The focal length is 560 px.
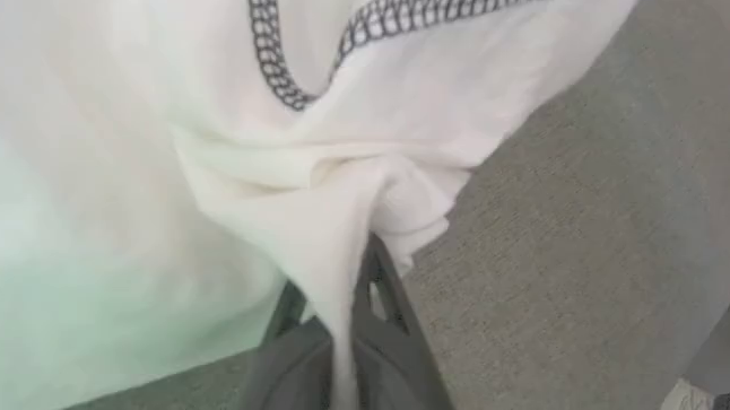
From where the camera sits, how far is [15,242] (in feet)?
0.386

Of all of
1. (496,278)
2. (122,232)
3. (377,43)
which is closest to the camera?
(377,43)

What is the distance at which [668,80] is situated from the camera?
267 mm

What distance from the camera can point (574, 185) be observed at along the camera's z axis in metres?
0.208

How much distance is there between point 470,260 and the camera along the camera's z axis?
0.574 feet

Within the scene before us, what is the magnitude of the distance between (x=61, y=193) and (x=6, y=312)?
0.027 m

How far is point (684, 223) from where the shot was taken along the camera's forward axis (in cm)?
23.2

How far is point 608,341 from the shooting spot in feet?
0.635

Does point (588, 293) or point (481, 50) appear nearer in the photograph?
point (481, 50)

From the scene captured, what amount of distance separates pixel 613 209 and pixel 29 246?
0.628 ft

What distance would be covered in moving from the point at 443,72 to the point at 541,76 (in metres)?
0.025

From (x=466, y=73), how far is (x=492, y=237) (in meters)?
0.079

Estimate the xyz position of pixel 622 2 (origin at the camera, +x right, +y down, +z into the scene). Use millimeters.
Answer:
(57, -45, 119)

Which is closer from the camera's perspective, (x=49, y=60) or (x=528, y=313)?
(x=49, y=60)

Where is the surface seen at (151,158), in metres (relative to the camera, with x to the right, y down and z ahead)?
(-0.052, -0.011, 0.135)

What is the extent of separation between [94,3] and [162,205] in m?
0.056

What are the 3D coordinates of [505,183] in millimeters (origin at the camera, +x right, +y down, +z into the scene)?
(49, -8, 193)

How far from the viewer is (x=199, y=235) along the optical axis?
13.3 cm

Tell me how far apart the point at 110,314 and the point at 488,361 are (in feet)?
0.342

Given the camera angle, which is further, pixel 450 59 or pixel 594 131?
pixel 594 131

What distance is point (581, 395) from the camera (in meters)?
0.182

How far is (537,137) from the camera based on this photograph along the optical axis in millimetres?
208

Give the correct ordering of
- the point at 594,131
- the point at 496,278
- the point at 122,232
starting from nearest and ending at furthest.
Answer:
1. the point at 122,232
2. the point at 496,278
3. the point at 594,131
